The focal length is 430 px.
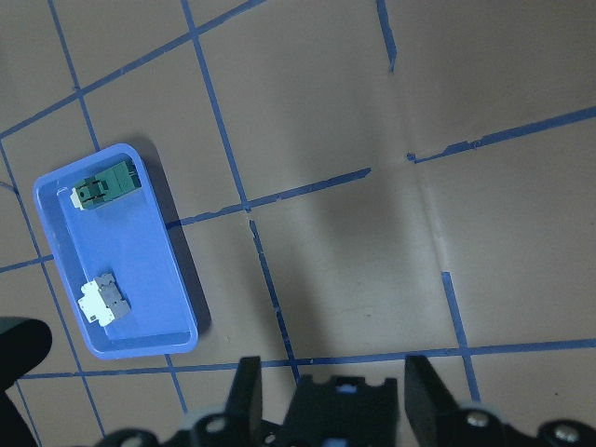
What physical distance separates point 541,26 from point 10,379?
1.636 ft

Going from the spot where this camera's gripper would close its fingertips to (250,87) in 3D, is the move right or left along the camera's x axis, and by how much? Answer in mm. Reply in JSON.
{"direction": "left", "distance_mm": 75}

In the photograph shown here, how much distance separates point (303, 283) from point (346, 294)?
0.207 ft

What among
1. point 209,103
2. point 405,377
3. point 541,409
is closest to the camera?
point 405,377

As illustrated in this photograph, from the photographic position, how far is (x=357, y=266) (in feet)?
1.819

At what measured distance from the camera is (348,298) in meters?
0.569

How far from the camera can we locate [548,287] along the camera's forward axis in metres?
0.468

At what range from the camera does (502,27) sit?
0.431m

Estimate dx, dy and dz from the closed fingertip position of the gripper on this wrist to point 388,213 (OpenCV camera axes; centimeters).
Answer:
(9.5, -6.9, 36.2)

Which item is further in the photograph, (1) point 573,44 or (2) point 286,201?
(2) point 286,201

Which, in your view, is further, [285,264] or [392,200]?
[285,264]

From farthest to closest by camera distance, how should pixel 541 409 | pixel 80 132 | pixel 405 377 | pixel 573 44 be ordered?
pixel 80 132 → pixel 541 409 → pixel 573 44 → pixel 405 377

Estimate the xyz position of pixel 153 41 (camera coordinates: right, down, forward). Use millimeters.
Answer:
(-205, -254, 604)

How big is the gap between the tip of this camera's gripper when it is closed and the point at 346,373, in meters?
0.464

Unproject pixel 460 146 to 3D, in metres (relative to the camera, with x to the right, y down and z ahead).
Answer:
(0.175, -0.084, 0.473)

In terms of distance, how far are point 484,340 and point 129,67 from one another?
23.77 inches

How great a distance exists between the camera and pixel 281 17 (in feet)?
1.709

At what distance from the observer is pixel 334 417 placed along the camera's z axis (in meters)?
0.123

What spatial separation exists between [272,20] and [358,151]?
0.630 feet

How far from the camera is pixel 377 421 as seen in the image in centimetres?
12.2

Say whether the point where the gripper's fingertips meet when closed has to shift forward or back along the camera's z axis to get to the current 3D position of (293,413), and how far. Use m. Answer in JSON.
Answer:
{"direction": "back", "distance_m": 0.035}

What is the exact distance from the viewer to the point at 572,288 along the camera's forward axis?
459mm

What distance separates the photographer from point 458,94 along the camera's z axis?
46.2cm

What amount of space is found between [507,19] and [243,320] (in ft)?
1.659

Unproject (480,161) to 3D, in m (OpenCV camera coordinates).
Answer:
(0.195, -0.067, 0.468)

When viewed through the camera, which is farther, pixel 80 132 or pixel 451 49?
pixel 80 132

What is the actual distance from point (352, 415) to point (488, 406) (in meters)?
0.485
